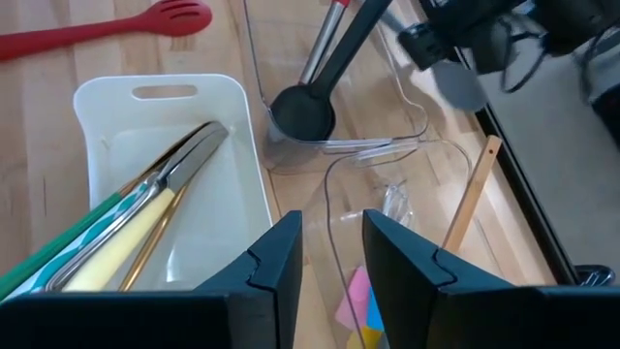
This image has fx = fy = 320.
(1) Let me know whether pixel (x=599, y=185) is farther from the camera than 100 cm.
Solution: Yes
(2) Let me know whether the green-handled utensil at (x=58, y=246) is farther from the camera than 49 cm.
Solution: No
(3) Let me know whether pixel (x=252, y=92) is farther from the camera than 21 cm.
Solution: Yes
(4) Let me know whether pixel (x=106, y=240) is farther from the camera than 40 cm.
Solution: No
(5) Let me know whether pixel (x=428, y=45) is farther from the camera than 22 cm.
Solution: Yes
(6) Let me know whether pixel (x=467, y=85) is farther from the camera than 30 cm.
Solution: Yes
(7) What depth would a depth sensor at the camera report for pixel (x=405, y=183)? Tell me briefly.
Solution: Looks like 41.6 cm.
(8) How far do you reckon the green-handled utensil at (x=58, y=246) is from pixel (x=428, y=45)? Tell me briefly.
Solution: 41.8 cm or so.
